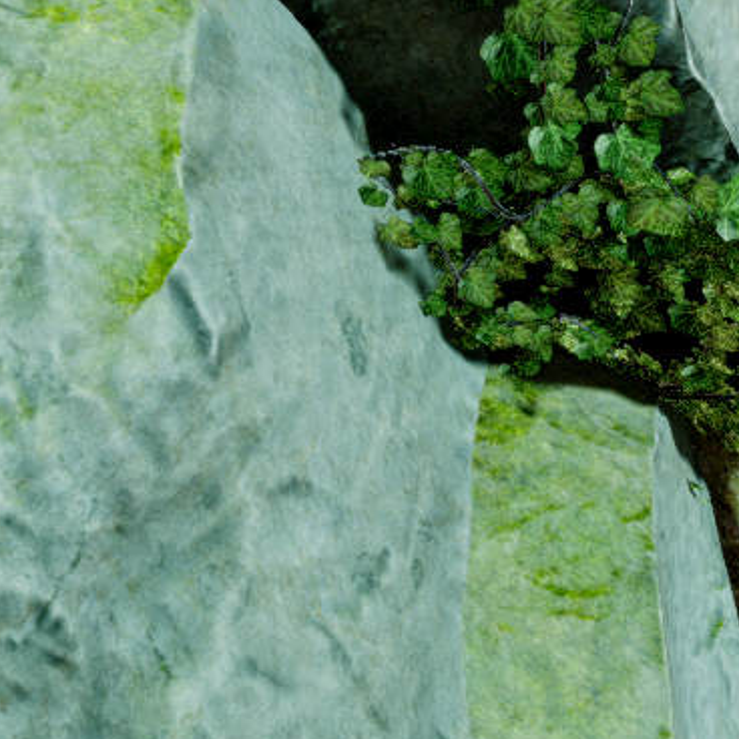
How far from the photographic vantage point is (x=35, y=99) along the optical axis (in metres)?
1.59

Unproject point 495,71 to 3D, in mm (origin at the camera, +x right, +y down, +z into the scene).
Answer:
(400, -989, 2108)

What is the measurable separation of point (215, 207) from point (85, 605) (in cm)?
107

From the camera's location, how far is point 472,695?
2515 millimetres

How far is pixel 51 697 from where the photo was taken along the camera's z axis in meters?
1.35

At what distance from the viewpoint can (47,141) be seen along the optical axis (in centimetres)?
159

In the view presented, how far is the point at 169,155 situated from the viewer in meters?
1.62

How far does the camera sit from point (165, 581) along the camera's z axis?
1.73m

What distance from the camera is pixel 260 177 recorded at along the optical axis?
1.94 metres

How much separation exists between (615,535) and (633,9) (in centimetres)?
200

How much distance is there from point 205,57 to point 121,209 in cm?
55

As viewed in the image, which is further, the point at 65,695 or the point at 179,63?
the point at 179,63

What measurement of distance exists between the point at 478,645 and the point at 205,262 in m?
1.80

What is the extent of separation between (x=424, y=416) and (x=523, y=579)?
0.74m

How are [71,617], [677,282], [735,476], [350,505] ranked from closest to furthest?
[71,617] → [350,505] → [677,282] → [735,476]

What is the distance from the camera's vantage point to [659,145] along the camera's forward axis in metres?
2.32

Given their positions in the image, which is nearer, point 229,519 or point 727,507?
point 229,519

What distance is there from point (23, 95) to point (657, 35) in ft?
6.46

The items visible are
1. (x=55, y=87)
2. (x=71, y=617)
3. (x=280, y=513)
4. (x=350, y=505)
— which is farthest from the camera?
(x=350, y=505)

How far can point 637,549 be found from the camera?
114 inches

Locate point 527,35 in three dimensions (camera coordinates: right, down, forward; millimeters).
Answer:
(483, -1060, 2020)

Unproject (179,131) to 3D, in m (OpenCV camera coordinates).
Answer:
(-0.52, -0.65, 1.63)

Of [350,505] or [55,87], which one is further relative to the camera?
[350,505]
